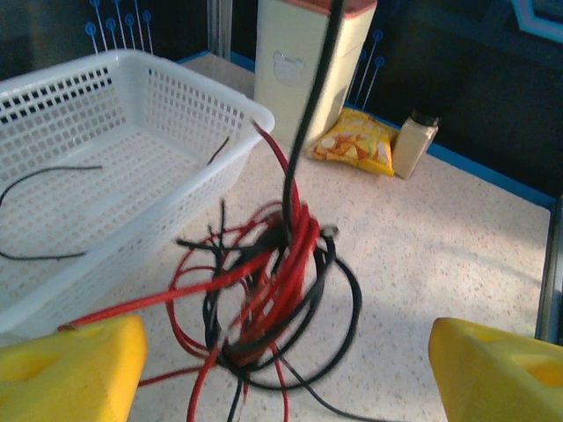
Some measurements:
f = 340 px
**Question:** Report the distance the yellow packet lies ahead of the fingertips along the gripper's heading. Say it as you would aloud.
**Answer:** forty-three centimetres

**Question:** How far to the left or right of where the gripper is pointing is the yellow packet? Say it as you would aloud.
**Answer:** right by ten centimetres

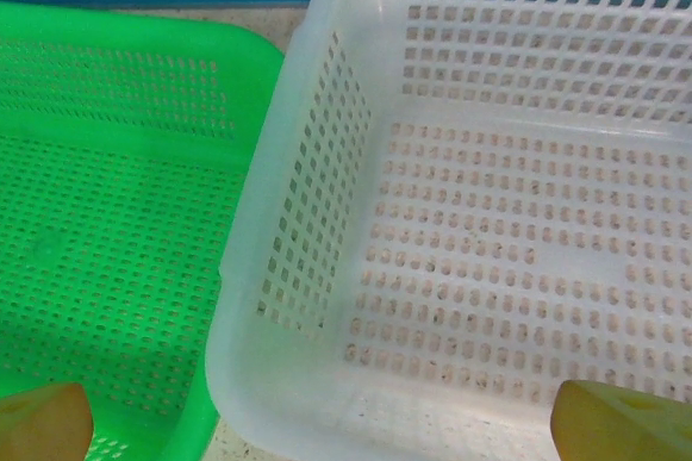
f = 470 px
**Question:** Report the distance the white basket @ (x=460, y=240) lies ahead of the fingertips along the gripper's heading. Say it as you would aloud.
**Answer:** nineteen centimetres

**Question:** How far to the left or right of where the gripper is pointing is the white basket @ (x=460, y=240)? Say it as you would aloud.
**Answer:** right by nine centimetres

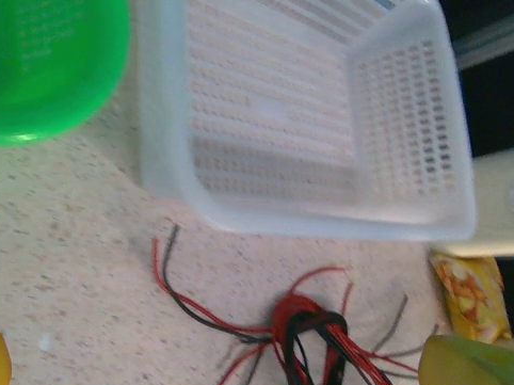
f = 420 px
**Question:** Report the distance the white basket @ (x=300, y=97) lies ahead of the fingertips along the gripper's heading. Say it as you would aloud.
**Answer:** thirty-six centimetres

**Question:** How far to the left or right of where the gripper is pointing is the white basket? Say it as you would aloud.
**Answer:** right by nine centimetres

